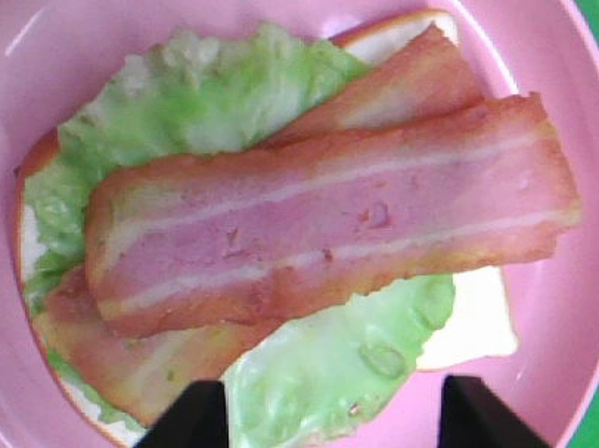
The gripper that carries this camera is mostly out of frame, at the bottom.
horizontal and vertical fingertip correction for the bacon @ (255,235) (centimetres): 1.8 to the left, 0.9 up
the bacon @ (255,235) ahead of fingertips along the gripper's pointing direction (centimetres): 6.9
